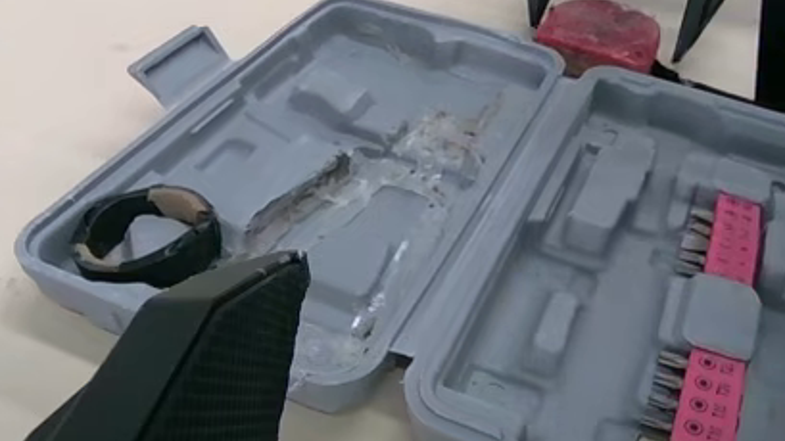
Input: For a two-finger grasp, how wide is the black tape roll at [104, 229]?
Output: 4.4 centimetres
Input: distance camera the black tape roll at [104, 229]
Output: 24.2 centimetres
